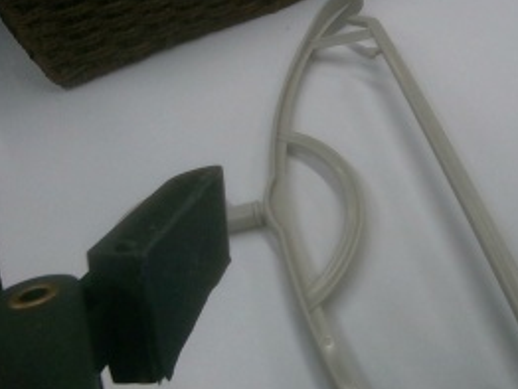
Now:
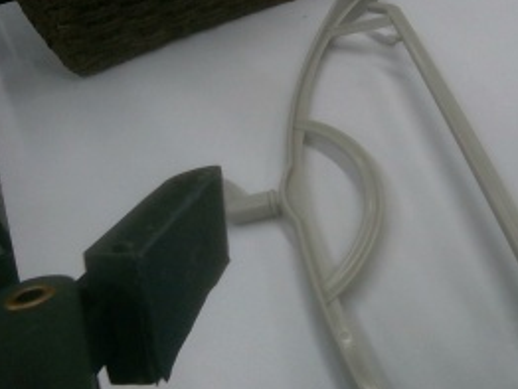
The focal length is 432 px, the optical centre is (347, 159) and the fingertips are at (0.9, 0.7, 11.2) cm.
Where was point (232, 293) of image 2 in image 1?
[217, 301]
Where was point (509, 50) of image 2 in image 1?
[485, 62]
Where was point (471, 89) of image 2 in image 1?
[449, 101]
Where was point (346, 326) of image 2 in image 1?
[328, 332]
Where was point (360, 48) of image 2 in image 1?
[342, 60]
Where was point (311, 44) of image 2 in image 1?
[294, 56]
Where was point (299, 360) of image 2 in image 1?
[283, 365]
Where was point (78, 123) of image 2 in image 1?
[62, 134]
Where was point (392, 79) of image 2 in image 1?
[372, 91]
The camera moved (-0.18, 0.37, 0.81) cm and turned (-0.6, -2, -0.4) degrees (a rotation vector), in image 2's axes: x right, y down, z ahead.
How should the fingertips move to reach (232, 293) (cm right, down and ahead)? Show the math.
Same point in image 1: (217, 301)
Lens distortion: small
Without the rotation = (217, 301) rotated by (0.6, 2, 0.4) degrees = (233, 294)
Parallax in x = 233 - 232 = 1 px, too small to triangulate
Depth by eye ≈ 19.4 cm
Right of the camera = (x - centre x) · depth / focal length = (232 - 347) · 19.4 / 432 = -5.2 cm
Down from the camera = (y - centre y) · depth / focal length = (293 - 159) · 19.4 / 432 = 6.0 cm
From the fingertips = (right, down, depth) - fingertips = (-5.2, 6.0, 19.4) - (0.9, 0.7, 11.2) = (-6.1, 5.3, 8.2) cm
Between the fingers? no
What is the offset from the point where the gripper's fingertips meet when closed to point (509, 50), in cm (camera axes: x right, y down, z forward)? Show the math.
Same point in image 1: (485, 62)
Lens distortion: small
Without the rotation = (485, 62) rotated by (0.6, 2, 0.4) degrees = (503, 57)
Parallax in y = 57 - 50 = 7 px, too small to triangulate
Depth by eye ≈ 31.5 cm
Right of the camera ≈ 11.9 cm
Down from the camera ≈ -8.1 cm
From the fingertips = (right, down, depth) - fingertips = (11.9, -8.1, 31.5) - (0.9, 0.7, 11.2) = (11.0, -8.8, 20.3) cm
Between the fingers? no
